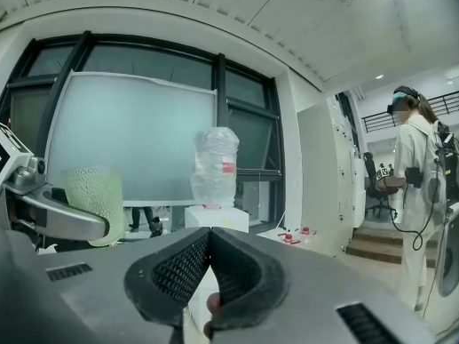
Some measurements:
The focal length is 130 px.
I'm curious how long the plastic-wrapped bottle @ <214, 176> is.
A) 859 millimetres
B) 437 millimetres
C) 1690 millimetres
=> B) 437 millimetres
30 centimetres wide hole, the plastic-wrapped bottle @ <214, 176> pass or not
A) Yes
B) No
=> A) Yes
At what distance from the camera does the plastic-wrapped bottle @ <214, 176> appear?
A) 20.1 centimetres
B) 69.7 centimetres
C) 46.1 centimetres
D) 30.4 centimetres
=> B) 69.7 centimetres
